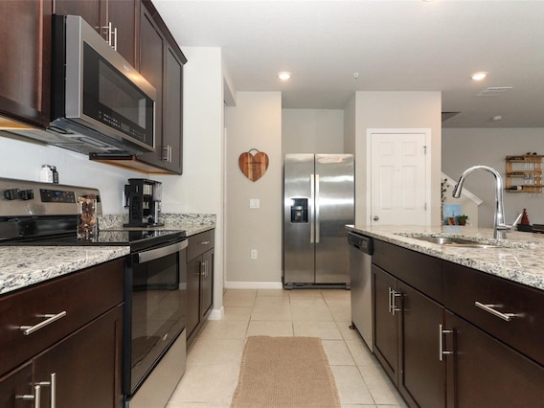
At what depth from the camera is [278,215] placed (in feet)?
13.4

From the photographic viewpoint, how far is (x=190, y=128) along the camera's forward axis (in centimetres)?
293

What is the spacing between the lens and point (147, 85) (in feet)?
6.29

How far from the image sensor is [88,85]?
1.31 meters

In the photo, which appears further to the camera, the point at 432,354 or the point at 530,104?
the point at 530,104

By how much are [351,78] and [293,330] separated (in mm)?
2913

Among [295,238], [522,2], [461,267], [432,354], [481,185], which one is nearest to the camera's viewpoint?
[461,267]

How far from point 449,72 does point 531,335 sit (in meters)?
3.58

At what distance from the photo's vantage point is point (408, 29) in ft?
8.57

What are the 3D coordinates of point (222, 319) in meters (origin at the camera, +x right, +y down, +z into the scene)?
(-0.46, 1.09, 2.87)

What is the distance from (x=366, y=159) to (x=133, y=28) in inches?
122

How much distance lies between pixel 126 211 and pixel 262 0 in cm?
196

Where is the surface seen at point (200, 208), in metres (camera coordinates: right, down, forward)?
(-0.68, 0.04, 2.92)

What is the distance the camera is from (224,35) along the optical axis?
2748 millimetres

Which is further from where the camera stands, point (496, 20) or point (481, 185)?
point (481, 185)

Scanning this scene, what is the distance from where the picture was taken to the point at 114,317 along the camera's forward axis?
1113 millimetres

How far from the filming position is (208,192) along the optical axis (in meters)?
2.91

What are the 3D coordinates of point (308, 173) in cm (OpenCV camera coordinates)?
(49, -40, 399)

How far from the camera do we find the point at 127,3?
187cm

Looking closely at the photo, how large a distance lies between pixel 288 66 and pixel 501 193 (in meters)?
2.52

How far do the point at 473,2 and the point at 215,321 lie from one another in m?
3.35

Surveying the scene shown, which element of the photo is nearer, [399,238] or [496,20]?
[399,238]

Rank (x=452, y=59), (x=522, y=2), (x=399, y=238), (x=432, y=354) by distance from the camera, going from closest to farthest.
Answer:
(x=432, y=354)
(x=399, y=238)
(x=522, y=2)
(x=452, y=59)
